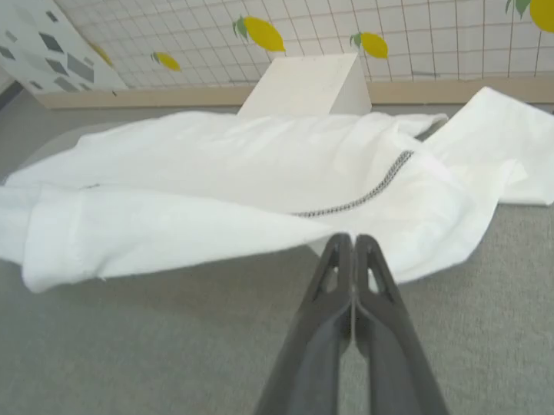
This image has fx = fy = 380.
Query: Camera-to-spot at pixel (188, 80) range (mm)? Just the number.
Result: 1139
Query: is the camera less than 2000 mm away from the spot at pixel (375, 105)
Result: Yes.
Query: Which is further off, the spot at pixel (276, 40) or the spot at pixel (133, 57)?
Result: spot at pixel (133, 57)
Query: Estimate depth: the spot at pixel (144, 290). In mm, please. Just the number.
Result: 297
